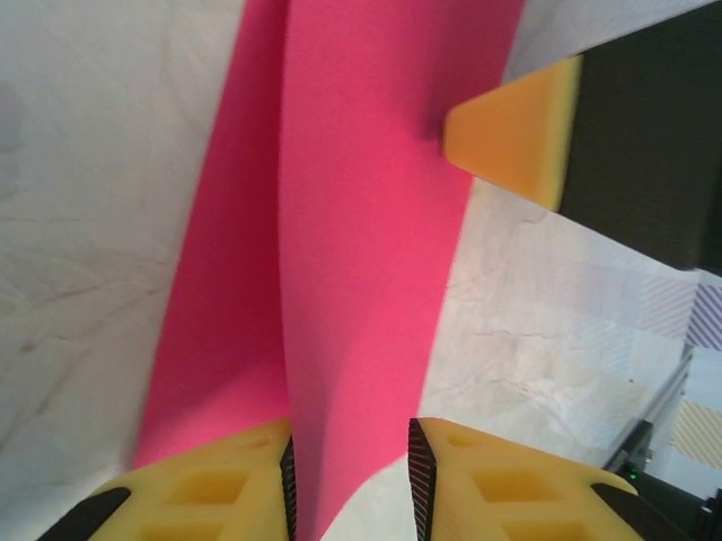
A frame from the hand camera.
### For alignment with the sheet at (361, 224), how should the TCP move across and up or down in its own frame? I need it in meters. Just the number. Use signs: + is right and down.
0.001, -0.029

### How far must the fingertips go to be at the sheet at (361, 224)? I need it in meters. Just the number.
0.059

